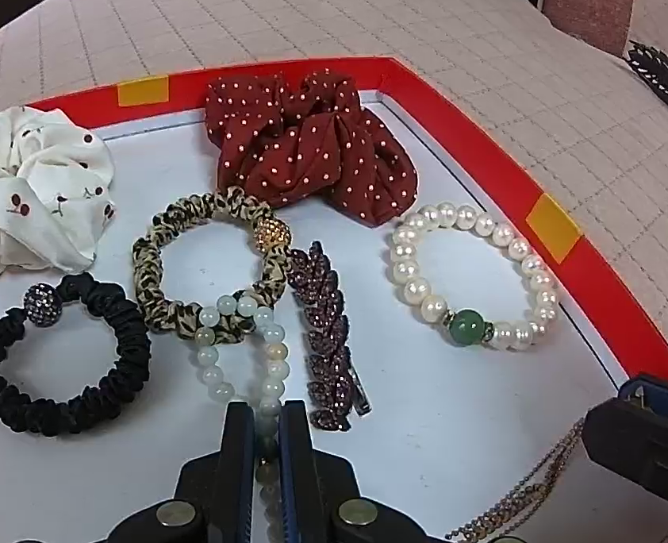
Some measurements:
Can you tell if the spot at pixel <655, 283> is more than 6 in away from the camera?
=> Yes
Can you tell if the spot at pixel <305, 63> is more than 5 in away from the camera?
=> Yes
Can you tell if the spot at pixel <104, 453> is more than 10 in away from the camera?
=> No
Can you tell if the spot at pixel <394, 344> is more than 3.6 in away from the camera?
=> Yes
Can you tell if the spot at pixel <274, 164> is more than 4.2 in away from the camera?
=> Yes
Can you tell if the spot at pixel <449, 209> is more than 9.9 in away from the camera?
=> No
How far do you reckon the spot at pixel <449, 209> is from the spot at pixel <210, 475>? [inches]
=> Approximately 5.7 in
